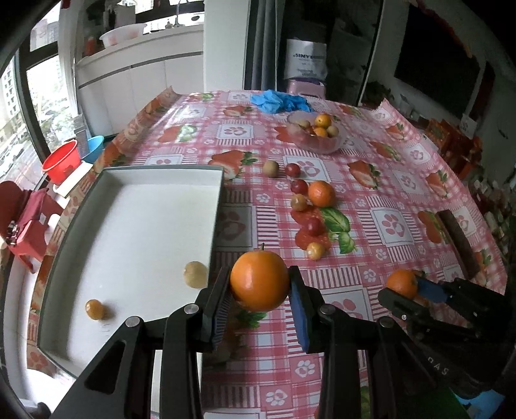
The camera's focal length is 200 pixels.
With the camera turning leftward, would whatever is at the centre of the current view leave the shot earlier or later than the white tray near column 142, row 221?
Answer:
earlier
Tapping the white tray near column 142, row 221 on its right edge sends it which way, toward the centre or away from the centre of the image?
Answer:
away from the centre
